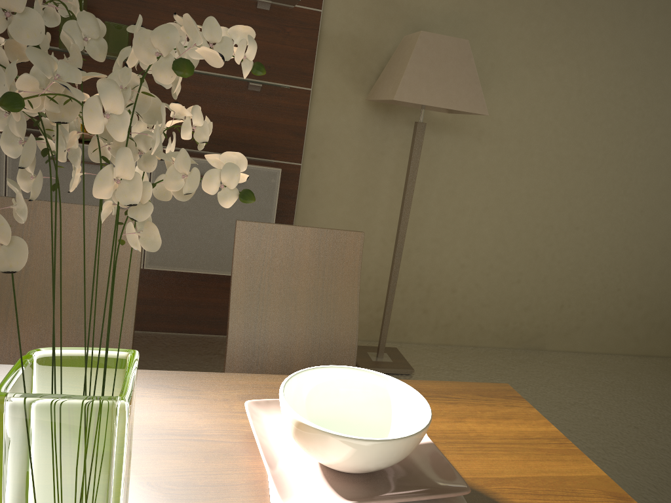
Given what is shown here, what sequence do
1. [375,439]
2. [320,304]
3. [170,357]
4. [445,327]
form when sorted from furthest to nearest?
[445,327], [170,357], [320,304], [375,439]

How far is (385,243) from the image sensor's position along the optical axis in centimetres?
350

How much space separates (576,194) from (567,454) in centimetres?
299

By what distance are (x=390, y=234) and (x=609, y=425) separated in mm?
1552

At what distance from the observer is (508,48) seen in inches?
133

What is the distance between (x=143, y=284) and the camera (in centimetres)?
320

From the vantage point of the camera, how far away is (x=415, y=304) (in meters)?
3.64

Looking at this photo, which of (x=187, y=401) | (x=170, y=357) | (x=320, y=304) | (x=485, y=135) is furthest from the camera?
(x=485, y=135)

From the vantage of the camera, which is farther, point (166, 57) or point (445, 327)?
point (445, 327)

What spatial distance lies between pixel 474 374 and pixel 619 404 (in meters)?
0.81

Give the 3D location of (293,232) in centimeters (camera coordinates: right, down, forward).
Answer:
(-11, -5, 155)

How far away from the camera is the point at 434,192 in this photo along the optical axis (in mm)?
3491

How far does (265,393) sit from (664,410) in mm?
3004

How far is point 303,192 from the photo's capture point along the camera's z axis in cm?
331

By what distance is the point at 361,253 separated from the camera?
161 centimetres

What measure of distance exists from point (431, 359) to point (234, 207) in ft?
4.98

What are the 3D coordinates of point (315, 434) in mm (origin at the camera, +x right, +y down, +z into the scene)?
(-27, 247, 785)

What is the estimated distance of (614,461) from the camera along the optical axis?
263 cm

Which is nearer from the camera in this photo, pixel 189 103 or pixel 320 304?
pixel 320 304

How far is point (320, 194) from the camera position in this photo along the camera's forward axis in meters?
3.34

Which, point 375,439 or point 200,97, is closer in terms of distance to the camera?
point 375,439

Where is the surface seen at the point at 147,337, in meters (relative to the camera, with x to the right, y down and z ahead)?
(-1.04, 0.47, 3.20)

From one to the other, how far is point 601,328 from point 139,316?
119 inches
